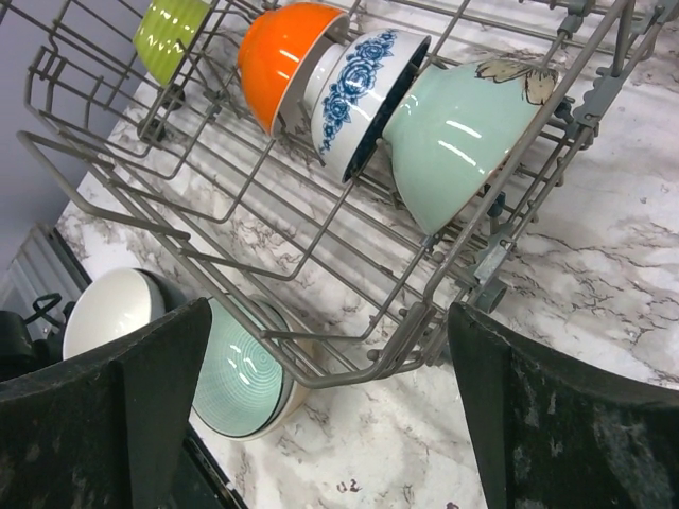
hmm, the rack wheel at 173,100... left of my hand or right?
Left
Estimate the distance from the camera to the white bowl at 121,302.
Roughly 43cm
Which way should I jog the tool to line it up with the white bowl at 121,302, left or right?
Left
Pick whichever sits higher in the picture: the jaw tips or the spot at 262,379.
The jaw tips
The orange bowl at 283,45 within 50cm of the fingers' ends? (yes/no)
Yes
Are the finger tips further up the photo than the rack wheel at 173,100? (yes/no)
No
